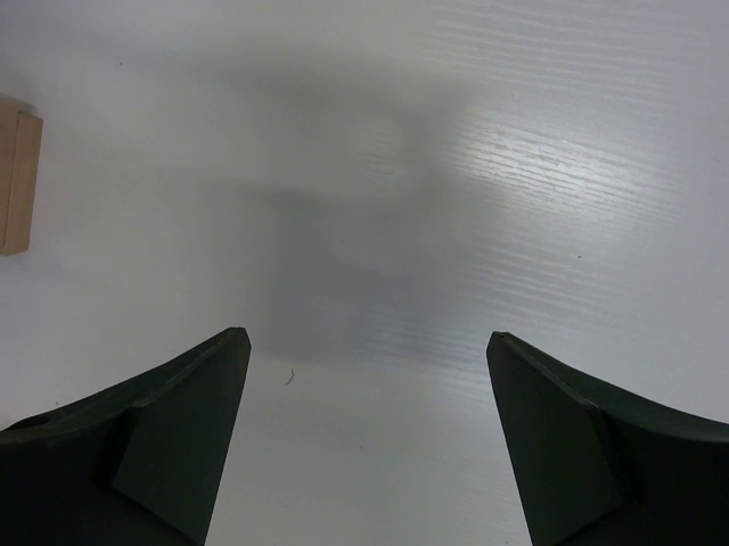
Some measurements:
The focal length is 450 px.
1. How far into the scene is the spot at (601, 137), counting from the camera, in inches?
approx. 7.7 inches
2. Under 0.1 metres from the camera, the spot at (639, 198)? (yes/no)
no
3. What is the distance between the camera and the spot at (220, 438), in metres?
approx. 0.125 metres
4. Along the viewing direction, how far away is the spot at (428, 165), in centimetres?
approx. 20.9 centimetres
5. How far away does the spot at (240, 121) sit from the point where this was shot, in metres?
approx. 0.214 metres
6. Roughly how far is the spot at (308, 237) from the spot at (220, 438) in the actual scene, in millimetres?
approx. 121 millimetres
